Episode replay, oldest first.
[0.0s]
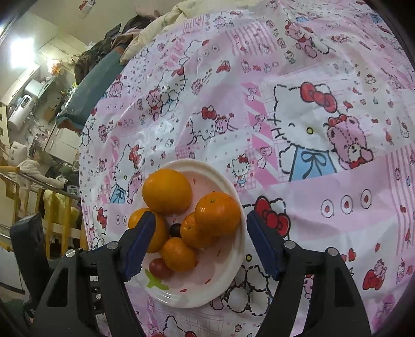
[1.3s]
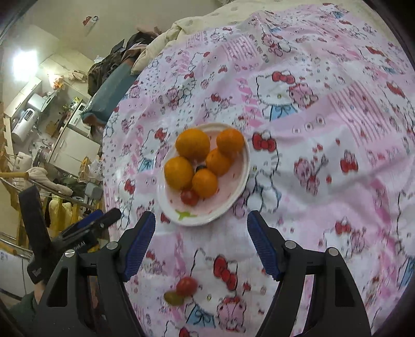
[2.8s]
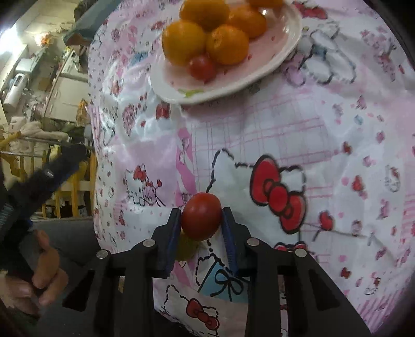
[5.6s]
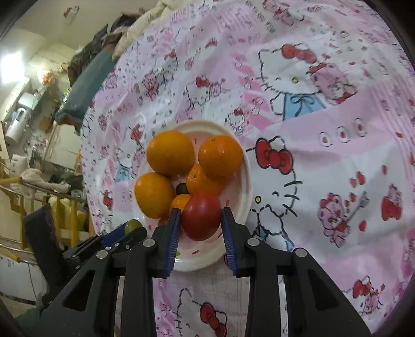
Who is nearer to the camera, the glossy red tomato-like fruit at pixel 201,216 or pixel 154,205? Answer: The glossy red tomato-like fruit at pixel 201,216.
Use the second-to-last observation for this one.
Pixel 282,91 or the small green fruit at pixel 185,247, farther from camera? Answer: The small green fruit at pixel 185,247.
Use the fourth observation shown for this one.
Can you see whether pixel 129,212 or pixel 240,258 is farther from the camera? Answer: Pixel 129,212.
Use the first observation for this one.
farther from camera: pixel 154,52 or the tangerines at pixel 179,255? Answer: Pixel 154,52.
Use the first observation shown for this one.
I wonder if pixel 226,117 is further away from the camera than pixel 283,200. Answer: Yes.
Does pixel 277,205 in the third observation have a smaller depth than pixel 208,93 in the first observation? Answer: Yes.
